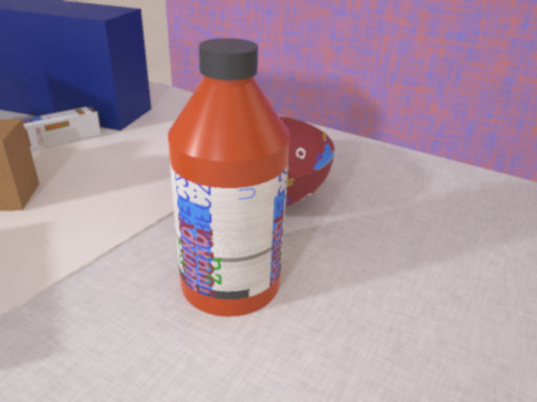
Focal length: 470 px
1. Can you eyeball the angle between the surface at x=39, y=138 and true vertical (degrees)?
0
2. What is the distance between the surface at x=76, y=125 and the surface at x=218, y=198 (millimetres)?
299
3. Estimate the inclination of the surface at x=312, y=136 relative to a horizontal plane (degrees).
83
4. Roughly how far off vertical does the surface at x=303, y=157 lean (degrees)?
39
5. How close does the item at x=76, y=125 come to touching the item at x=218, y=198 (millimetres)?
232
